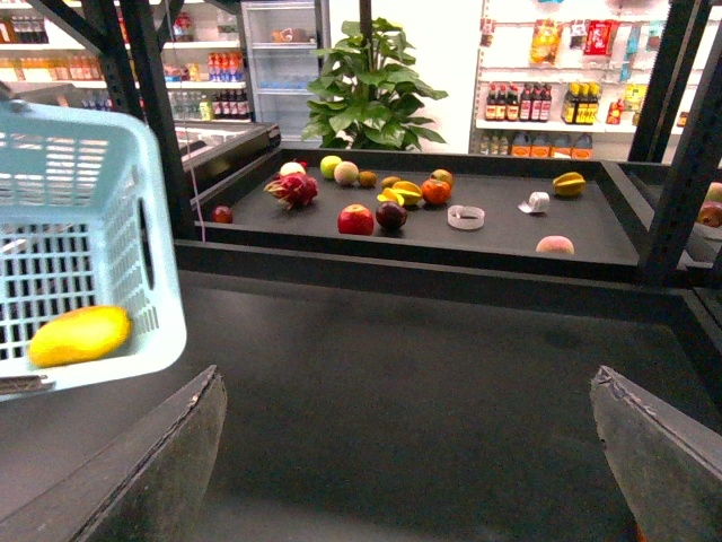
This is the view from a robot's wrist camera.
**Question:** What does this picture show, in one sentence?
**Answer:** It shows my gripper in front of a black shop display stand with assorted fruit on it, a pale blue basket to the left, and stocked shelves in the background.

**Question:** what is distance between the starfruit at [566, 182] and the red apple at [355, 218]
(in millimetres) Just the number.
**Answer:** 694

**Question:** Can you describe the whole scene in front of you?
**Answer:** I'm facing a black display stand in what looks like a shop, with assorted fruit and a couple of white items scattered on its upper tier while the lower tier is mostly empty. A pale blue plastic basket holding a yellow item is on the left, and my gripper's two fingers reach in from the bottom corners. Behind the stand are a leafy green plant and shelves stocked with bottles and packets.

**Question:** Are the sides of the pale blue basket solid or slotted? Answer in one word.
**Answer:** Slotted

